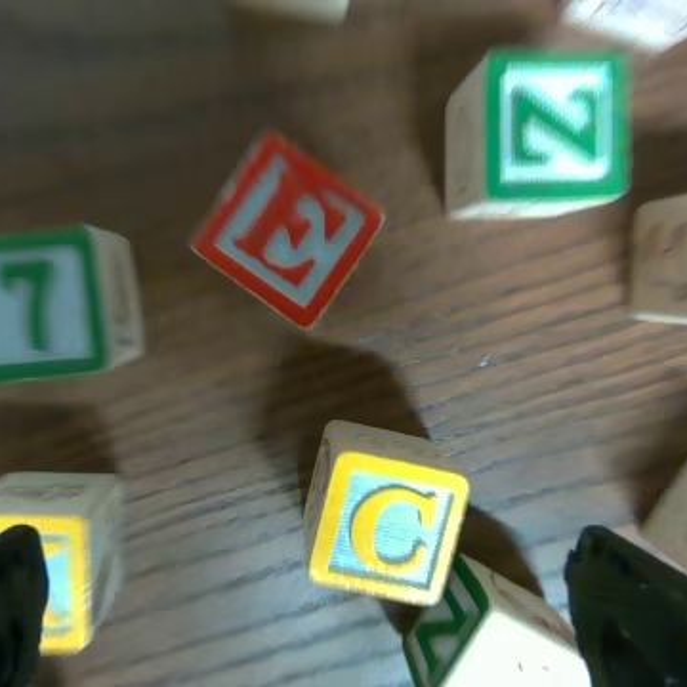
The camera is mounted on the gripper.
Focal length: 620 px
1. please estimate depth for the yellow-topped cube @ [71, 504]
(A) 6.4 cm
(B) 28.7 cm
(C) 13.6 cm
(C) 13.6 cm
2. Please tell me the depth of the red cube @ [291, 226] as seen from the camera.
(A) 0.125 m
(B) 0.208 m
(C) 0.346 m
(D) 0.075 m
(A) 0.125 m
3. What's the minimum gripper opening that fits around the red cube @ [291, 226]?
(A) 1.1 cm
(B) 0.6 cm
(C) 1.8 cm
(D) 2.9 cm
(D) 2.9 cm
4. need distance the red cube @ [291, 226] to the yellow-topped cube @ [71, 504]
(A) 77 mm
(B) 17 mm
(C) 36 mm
(A) 77 mm
